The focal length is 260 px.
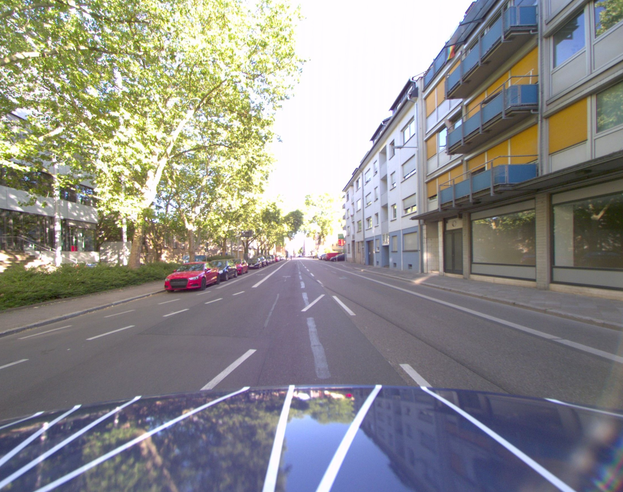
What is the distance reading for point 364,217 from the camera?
3314cm

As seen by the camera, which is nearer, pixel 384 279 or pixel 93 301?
pixel 93 301

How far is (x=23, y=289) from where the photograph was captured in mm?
7853

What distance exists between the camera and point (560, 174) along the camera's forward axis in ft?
26.6

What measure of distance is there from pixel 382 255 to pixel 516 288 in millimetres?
15984

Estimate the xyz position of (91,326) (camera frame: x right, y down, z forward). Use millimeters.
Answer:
(-5896, 2153, 6330)

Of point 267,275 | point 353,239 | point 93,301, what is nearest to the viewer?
point 93,301

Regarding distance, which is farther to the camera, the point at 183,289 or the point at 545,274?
the point at 183,289

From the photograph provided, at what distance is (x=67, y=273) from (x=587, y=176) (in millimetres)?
19138

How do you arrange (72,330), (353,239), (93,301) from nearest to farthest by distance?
1. (72,330)
2. (93,301)
3. (353,239)

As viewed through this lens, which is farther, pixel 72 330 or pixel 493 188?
pixel 493 188

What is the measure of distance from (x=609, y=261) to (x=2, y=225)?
42.6 metres

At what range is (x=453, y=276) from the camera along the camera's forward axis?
14911 millimetres

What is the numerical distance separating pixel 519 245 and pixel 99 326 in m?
17.6

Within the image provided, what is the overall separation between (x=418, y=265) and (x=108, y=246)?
40.2 m

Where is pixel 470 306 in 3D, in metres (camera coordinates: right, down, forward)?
(5.00, 1.95, 8.50)

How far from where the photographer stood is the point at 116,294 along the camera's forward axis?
11236 millimetres

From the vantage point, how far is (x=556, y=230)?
9407 millimetres

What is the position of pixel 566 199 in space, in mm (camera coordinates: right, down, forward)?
(8161, -1480, 9026)

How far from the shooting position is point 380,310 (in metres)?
7.59

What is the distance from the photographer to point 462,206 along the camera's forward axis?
12.2 meters

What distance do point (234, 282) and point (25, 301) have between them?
10.1 m

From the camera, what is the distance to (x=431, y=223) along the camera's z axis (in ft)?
57.6
